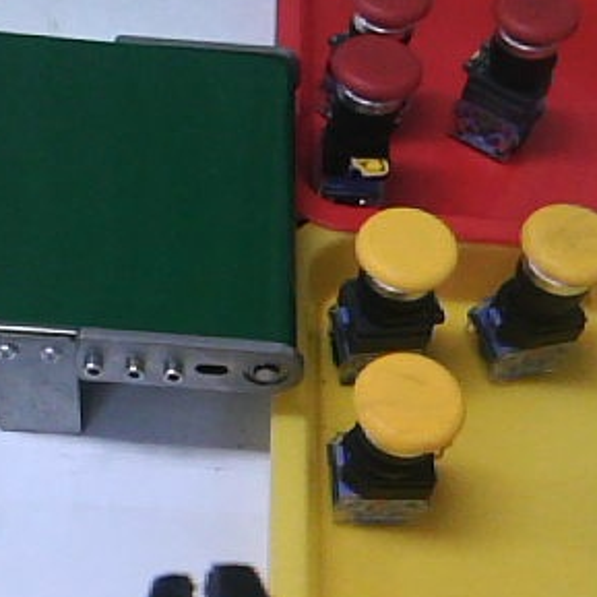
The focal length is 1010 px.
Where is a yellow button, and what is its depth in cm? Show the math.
Location: (407, 397)
Edge pixels: (354, 405), (463, 405)
Size in pixels = 463 - 354 = 109 px
True size ≈ 3.6 cm
Distance from the camera = focal length × true size / size in pixels = 1010 × 3.6 / 109 = 33.4 cm
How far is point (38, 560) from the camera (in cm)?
38.2
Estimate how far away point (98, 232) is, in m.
0.38
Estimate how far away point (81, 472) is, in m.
0.40
